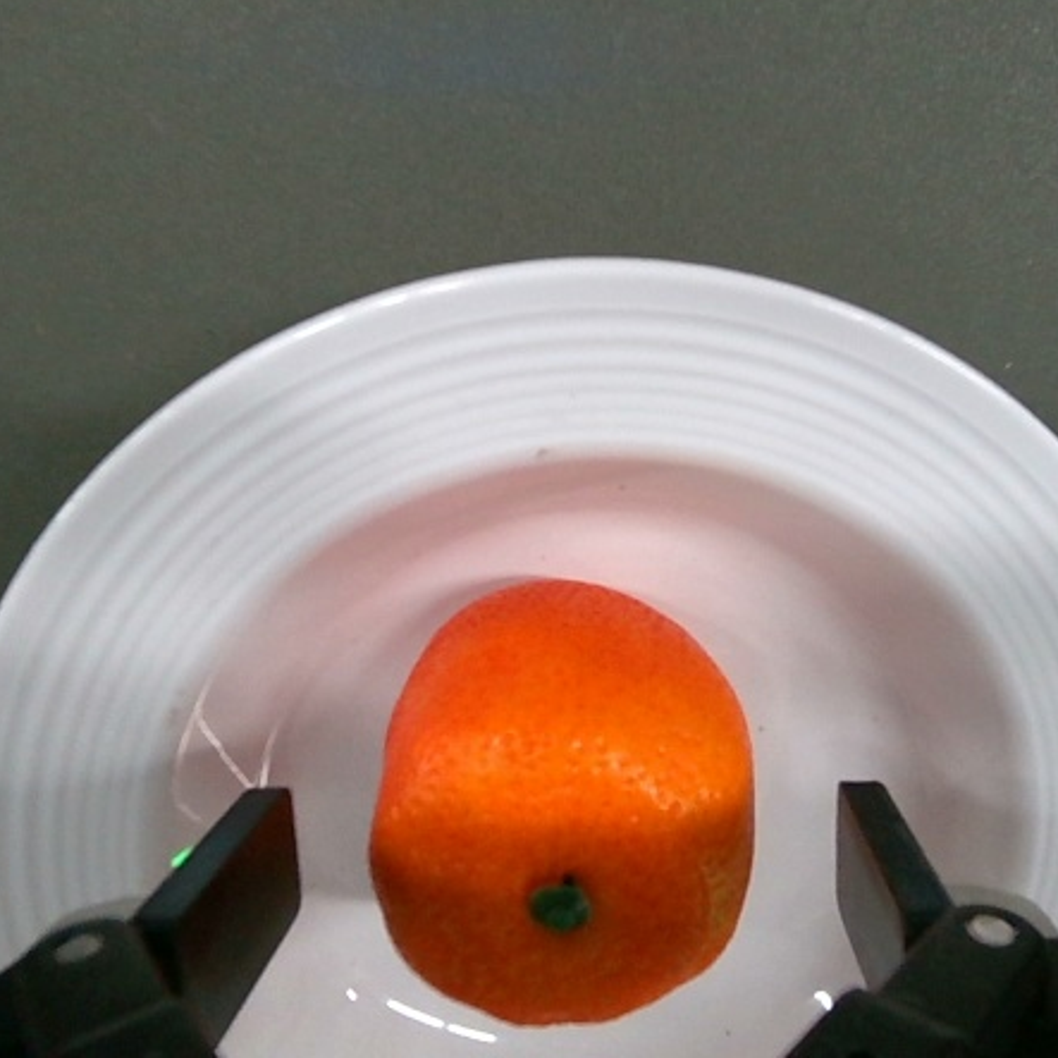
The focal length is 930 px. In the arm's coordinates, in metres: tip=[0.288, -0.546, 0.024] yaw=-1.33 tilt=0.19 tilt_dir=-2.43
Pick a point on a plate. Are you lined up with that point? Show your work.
Plate: pixel (925, 603)
Where the gripper would land: (570, 844)
Gap right in the picture: about 0.065 m
Gap up in the picture: about 0.041 m
Picture right, in the arm's axes = (cos(yaw), sin(yaw)) = (cos(-1.33), sin(-1.33)) = (0.238, -0.971)
Picture up, in the arm's axes = (-sin(yaw), cos(yaw)) = (0.971, 0.238)
Move = gap right * picture right + gap up * picture up = 0.065 * (0.238, -0.971) + 0.041 * (0.971, 0.238) = (0.055, -0.053) m
New position = tip + move = (0.288, -0.546) + (0.055, -0.053) = (0.343, -0.599) m
Distance to move = sqrt(0.055^2 + (-0.053)^2) = 0.076 m
Lined up (within 0.02 m)? 0.076 >= 0.02, so no
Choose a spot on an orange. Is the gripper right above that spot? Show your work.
Orange: pixel (560, 856)
Where the gripper would land: (570, 844)
Gap right in the picture: about -0.002 m
Gap up in the picture: about 0.021 m
Picture right, in the arm's axes = (cos(yaw), sin(yaw)) = (cos(-1.33), sin(-1.33)) = (0.238, -0.971)
Picture up, in the arm's axes = (-sin(yaw), cos(yaw)) = (0.971, 0.238)
Move = gap right * picture right + gap up * picture up = -0.002 * (0.238, -0.971) + 0.021 * (0.971, 0.238) = (0.020, 0.007) m
New position = tip + move = (0.288, -0.546) + (0.020, 0.007) = (0.308, -0.539) m
Distance to move = sqrt(0.020^2 + 0.007^2) = 0.021 m
Lined up (within 0.02 m)? 0.021 >= 0.02, so no
